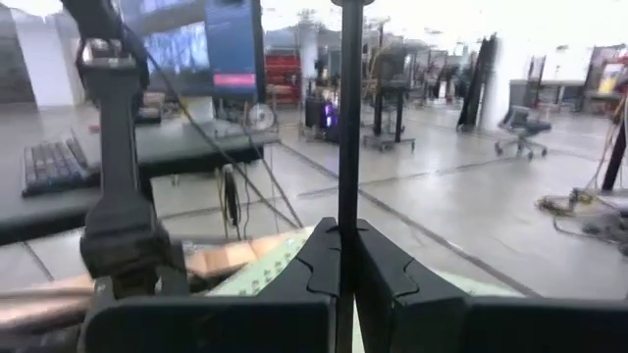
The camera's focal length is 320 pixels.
Prompt: Compare the surface at column 587, row 237 with the surface at column 102, row 57: which one is closer to the camera?
Response: surface at column 102, row 57

Prompt: What's the depth to the surface at column 520, row 76, in mm? Leave out the unit.
Response: 4999

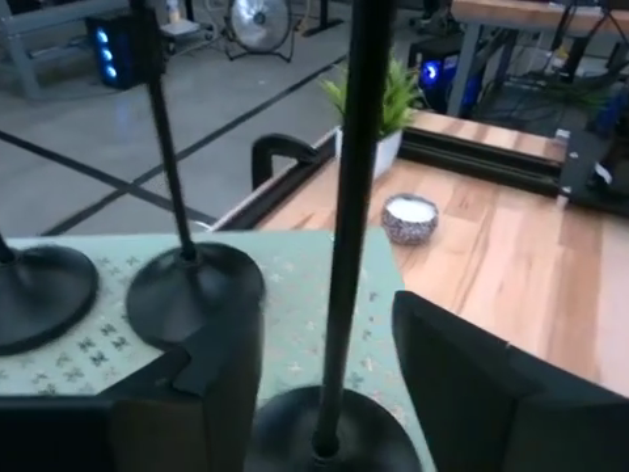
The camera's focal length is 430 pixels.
Prompt: Compare the surface at column 609, row 211 with the surface at column 444, row 176: which one is closer to the camera?
Response: surface at column 609, row 211

Prompt: What's the depth to the surface at column 514, row 152, in mm? Leave out the unit.
Response: 637

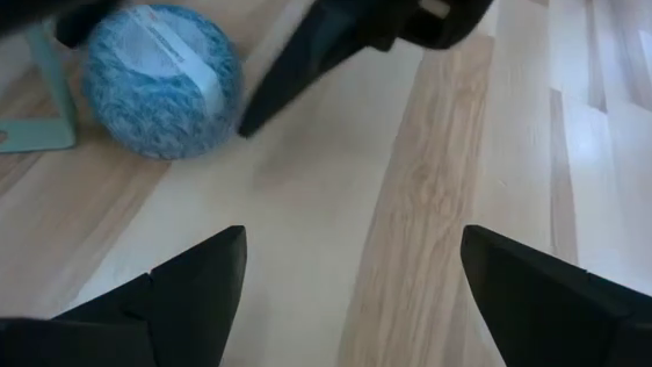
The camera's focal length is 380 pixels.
Prompt: Compare the surface at column 146, row 34 with the surface at column 547, row 306: which one is closer to the camera?
Response: surface at column 547, row 306

Prompt: What's the depth to the surface at column 211, row 353, in mm? Leave out the unit.
Response: 83

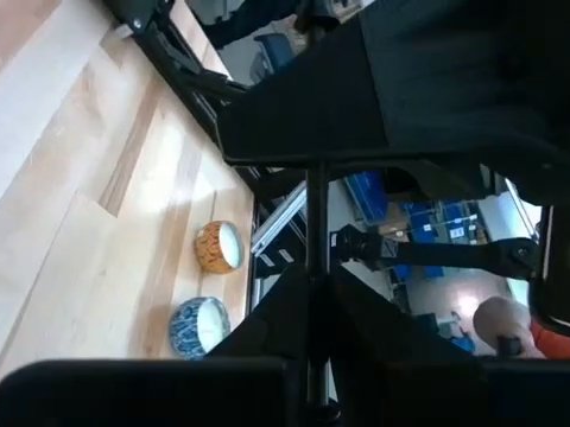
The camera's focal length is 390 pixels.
Prompt: Compare the surface at column 165, row 126 with the surface at column 84, row 230: which one is closer to the camera?
Response: surface at column 84, row 230

Prompt: What's the depth to the surface at column 101, row 279, in mm? Leave out the unit.
Response: 307

